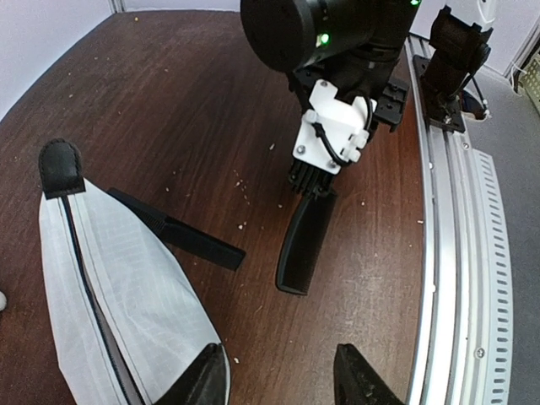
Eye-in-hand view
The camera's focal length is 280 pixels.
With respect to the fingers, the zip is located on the left.
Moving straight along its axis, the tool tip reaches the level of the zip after 8 mm.
